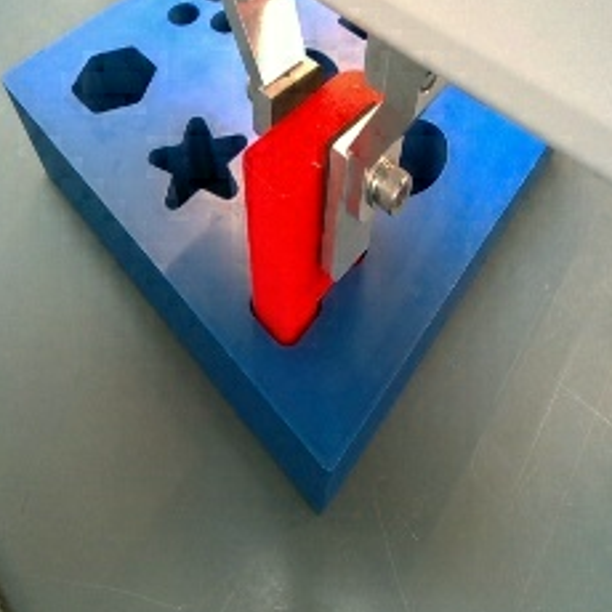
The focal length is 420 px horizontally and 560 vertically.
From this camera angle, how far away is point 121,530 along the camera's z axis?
168 millimetres

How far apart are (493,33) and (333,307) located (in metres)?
0.102

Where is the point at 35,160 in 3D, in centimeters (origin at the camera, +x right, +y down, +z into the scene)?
(-17.1, -6.9, 25.5)

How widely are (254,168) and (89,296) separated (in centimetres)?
14.2

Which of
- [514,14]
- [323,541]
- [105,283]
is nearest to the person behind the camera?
[514,14]

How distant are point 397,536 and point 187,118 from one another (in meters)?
0.172

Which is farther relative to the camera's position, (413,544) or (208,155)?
(208,155)

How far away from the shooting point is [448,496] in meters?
0.180

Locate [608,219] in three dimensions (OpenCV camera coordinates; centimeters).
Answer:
(17.7, -3.8, 25.0)

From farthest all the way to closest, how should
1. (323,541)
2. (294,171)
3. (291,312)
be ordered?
1. (323,541)
2. (291,312)
3. (294,171)

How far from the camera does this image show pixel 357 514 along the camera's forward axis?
0.175 meters

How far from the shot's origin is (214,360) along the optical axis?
0.563 feet

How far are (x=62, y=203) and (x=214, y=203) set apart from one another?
0.123 metres

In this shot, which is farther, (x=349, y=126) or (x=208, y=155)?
(x=208, y=155)

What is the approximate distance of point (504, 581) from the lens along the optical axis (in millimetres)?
167

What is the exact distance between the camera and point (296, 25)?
0.414 feet

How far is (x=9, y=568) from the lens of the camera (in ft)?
0.526

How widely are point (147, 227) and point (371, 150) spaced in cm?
10.4

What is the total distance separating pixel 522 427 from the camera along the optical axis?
195mm

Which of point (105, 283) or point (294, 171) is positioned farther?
point (105, 283)

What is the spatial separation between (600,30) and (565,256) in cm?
20.8

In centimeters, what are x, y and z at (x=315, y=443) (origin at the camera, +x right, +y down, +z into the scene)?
(0.3, 3.4, 13.7)

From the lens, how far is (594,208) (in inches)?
9.97
